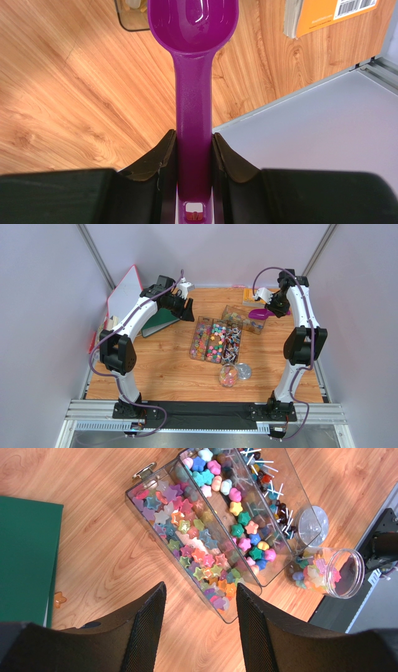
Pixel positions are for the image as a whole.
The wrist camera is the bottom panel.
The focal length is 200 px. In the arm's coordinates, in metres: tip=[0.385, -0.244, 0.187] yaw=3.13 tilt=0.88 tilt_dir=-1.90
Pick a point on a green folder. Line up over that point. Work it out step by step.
Green folder: at (23, 560)
Spot straight below the gripper: (161, 567)
Offset right in the picture ≈ -0.160 m
Offset up in the picture ≈ 0.015 m
Picture right, in the arm's axes = (cos(yaw), sin(yaw)) = (cos(3.13), sin(3.13)) = (-1.000, 0.012)
Picture up, in the arm's axes = (-sin(yaw), cos(yaw)) = (-0.012, -1.000)
Move = offset right × picture right + offset up × picture up = -0.160 × (-1.000, 0.012) + 0.015 × (-0.012, -1.000) = (0.160, -0.017) m
Goal = tip + move = (0.385, -0.244) + (0.160, -0.017) = (0.545, -0.261) m
Length of the move = √(0.160² + (-0.017)²) = 0.161 m
Lined up before moving (within 0.02 m)? 0.161 ≥ 0.02, so no
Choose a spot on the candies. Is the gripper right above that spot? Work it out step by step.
Candies: at (205, 541)
Spot straight below the gripper: (161, 567)
Offset right in the picture ≈ 0.069 m
Offset up in the picture ≈ 0.043 m
Picture right, in the arm's axes = (cos(yaw), sin(yaw)) = (cos(3.13), sin(3.13)) = (-1.000, 0.012)
Picture up, in the arm's axes = (-sin(yaw), cos(yaw)) = (-0.012, -1.000)
Move = offset right × picture right + offset up × picture up = 0.069 × (-1.000, 0.012) + 0.043 × (-0.012, -1.000) = (-0.070, -0.042) m
Goal = tip + move = (0.385, -0.244) + (-0.070, -0.042) = (0.315, -0.286) m
Length of the move = √((-0.070)² + (-0.042)²) = 0.082 m
Lined up (within 0.02 m)? 0.082 ≥ 0.02, so no
